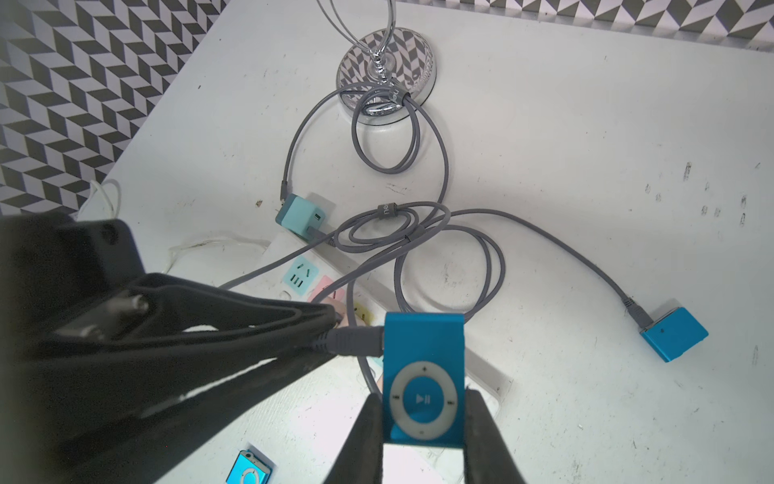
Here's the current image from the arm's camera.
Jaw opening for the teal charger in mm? 51mm
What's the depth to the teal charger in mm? 333mm
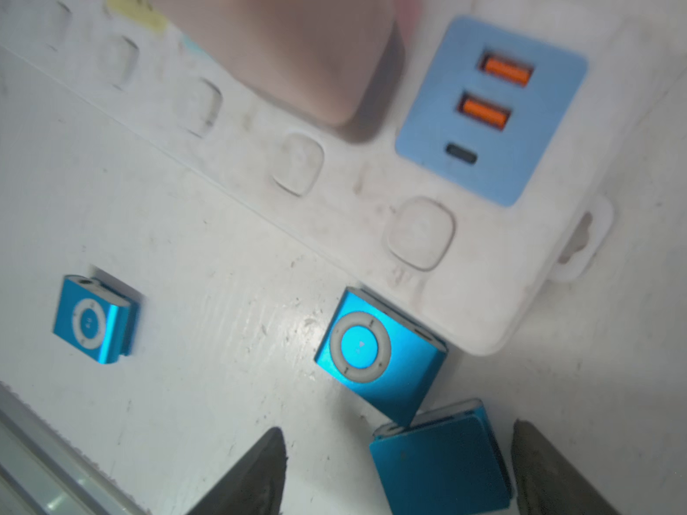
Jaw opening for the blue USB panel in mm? 34mm
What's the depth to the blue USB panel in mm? 73mm
